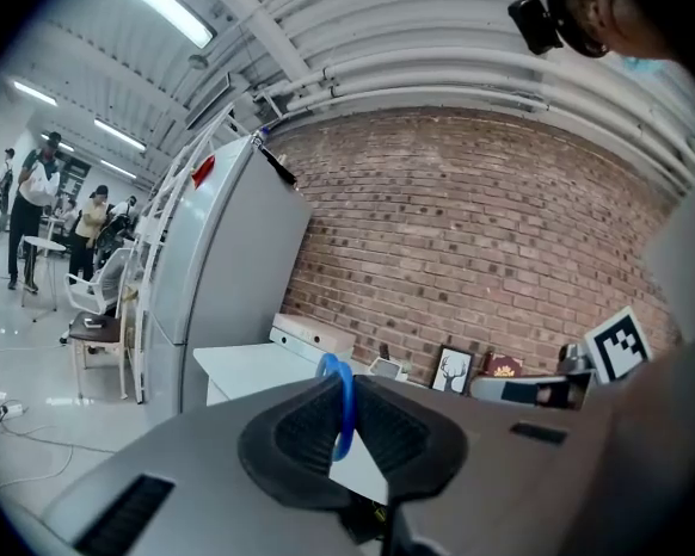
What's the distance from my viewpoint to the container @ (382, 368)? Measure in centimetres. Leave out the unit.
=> 59.9
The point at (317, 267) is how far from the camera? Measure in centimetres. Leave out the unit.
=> 104.2
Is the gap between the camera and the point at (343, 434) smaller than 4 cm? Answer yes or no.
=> no
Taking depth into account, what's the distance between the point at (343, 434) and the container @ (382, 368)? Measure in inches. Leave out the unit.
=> 22.6
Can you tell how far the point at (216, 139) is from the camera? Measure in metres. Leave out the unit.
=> 0.946
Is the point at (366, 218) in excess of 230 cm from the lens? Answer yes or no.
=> no
